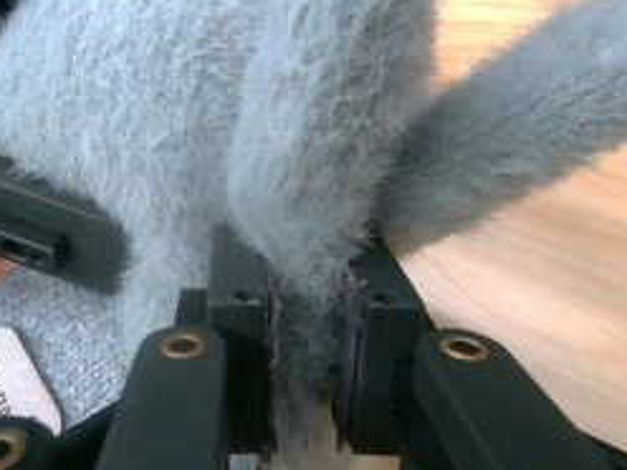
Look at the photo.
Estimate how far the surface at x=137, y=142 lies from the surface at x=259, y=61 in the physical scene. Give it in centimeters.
Somewhere around 3.3 centimeters.
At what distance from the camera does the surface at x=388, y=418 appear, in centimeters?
That's 8.0 centimeters.
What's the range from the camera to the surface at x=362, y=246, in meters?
0.091 meters.
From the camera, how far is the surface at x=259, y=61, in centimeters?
The depth is 7.9 centimeters.
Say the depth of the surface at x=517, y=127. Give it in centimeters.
Its depth is about 8.4 centimeters.
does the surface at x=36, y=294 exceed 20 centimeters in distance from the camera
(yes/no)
no
